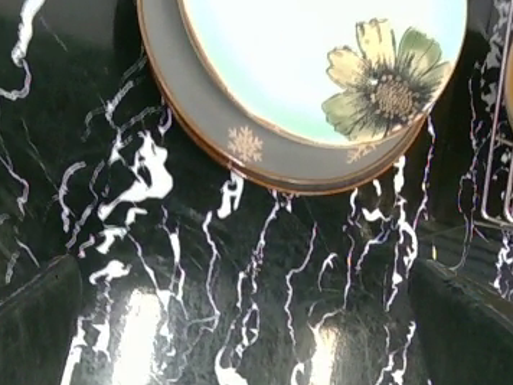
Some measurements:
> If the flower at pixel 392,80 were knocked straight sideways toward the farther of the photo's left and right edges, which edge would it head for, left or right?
Left.
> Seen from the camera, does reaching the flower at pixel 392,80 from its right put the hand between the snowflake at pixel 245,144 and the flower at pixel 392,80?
No.
